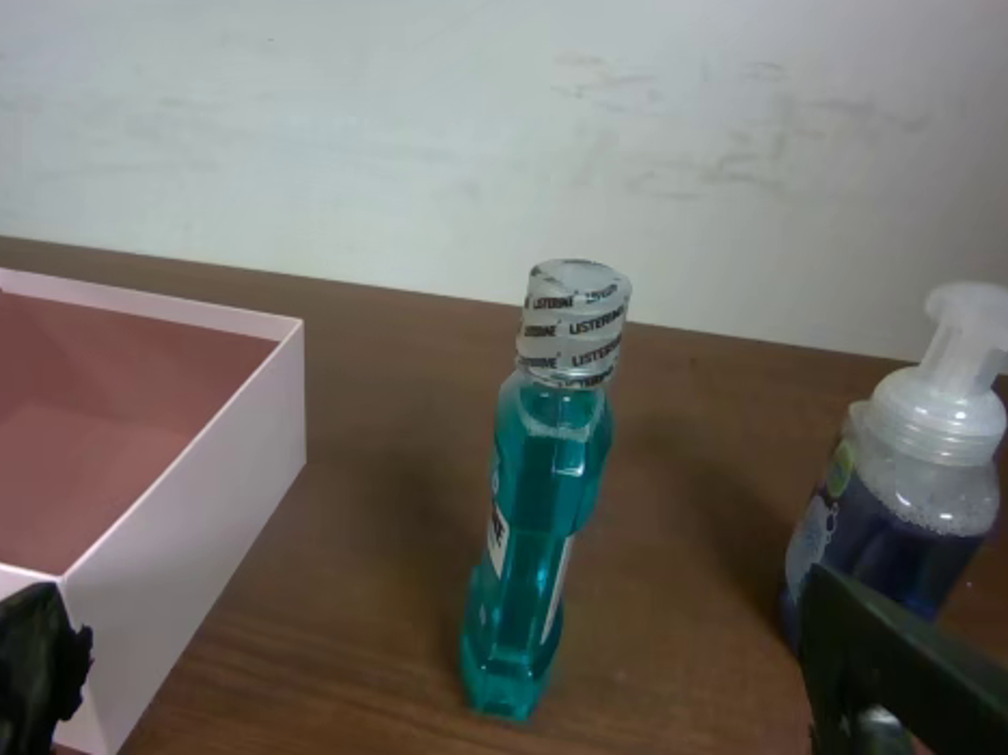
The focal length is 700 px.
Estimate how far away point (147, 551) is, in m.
0.244
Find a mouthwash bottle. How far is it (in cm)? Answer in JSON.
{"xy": [540, 520], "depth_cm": 22.0}
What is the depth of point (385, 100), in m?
0.571
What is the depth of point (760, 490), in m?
0.416
